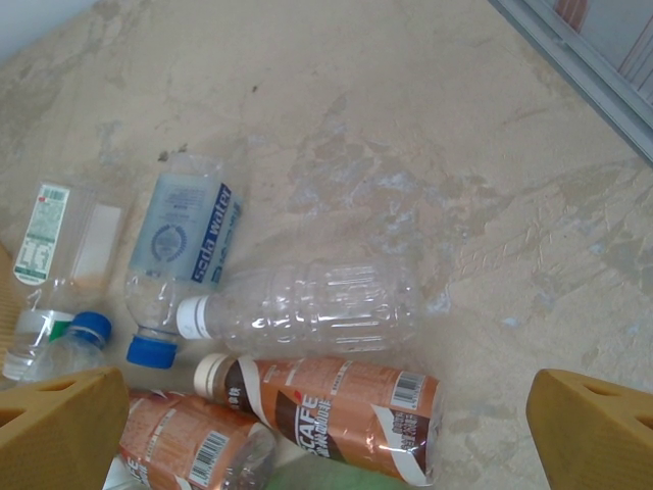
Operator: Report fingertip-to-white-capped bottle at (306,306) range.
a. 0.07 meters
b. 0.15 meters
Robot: b
